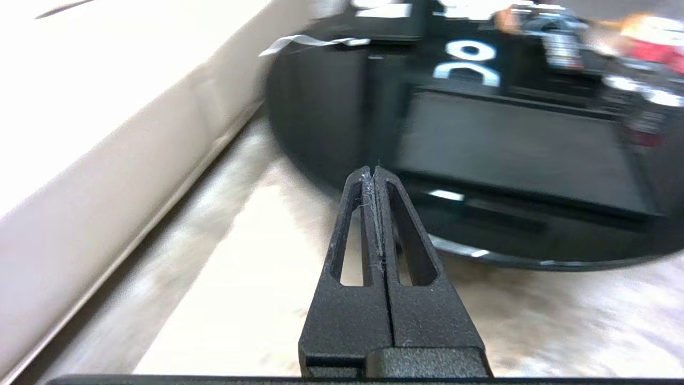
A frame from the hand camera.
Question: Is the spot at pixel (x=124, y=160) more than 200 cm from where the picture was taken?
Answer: No.

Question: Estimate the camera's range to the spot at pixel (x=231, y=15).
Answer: Roughly 106.2 cm.

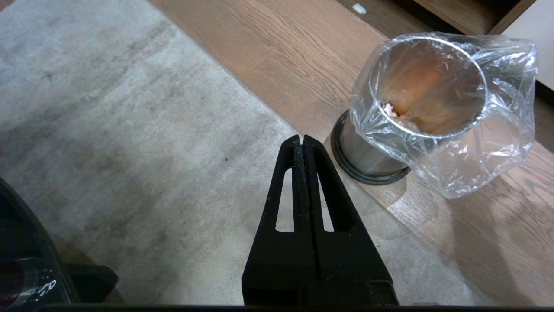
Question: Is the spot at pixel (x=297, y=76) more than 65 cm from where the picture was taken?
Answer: Yes.

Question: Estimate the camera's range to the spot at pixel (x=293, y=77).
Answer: Roughly 84.6 cm.

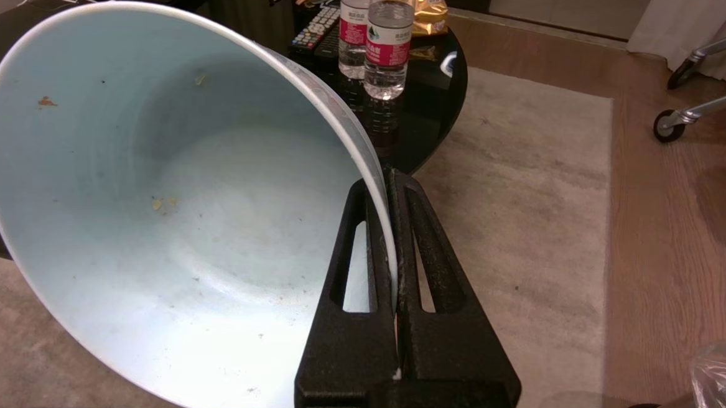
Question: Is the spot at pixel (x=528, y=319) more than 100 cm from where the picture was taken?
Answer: No.

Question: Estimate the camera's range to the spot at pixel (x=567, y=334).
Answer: Roughly 84.7 cm.

